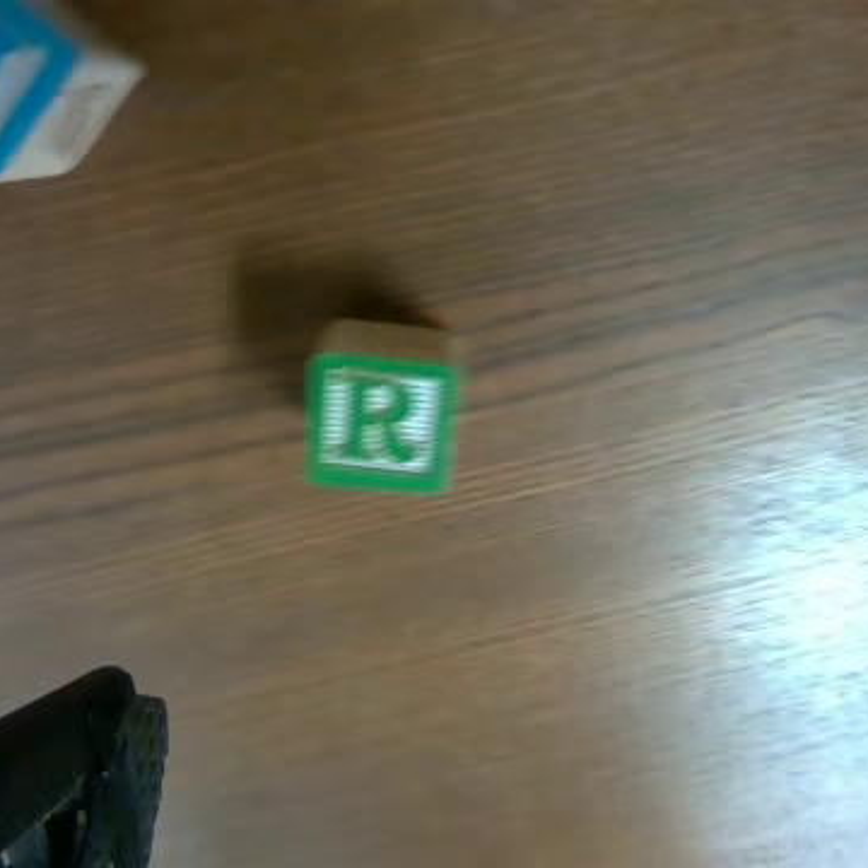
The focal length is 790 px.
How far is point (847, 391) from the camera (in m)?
0.21
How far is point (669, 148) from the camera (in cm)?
18.4
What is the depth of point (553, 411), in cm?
20.4
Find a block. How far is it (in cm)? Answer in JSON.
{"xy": [382, 401], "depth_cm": 16.6}
